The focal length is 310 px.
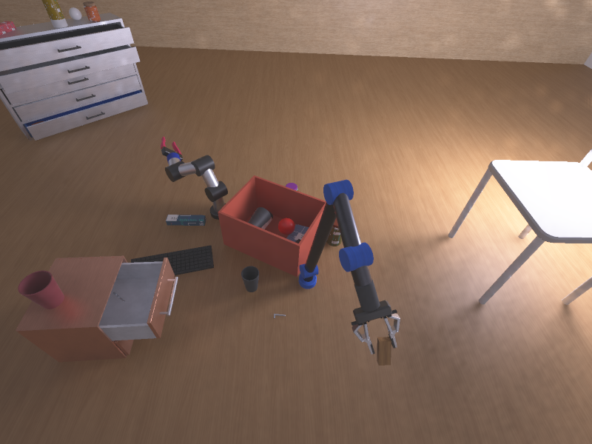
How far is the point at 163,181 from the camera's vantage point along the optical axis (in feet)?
6.01

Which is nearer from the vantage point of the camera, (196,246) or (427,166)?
(196,246)

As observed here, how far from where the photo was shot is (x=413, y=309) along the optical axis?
132.8cm

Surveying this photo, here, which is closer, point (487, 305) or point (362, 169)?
point (487, 305)

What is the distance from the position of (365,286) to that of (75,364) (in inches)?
42.50

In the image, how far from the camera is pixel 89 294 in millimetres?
1030

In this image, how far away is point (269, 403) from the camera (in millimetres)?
1060

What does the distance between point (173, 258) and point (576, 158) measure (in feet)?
8.90

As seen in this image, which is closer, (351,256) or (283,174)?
(351,256)

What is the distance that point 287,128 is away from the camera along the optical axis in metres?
2.31

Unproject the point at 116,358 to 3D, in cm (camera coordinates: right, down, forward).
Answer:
(-65.2, 49.6, 113.7)

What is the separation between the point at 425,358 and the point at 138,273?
114.2cm

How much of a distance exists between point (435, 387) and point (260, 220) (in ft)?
3.15

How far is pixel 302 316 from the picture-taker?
4.215 ft

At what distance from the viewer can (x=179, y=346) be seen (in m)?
1.18

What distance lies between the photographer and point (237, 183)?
6.074 feet

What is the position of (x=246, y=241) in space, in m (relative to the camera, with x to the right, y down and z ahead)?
(-0.223, 0.089, 1.416)
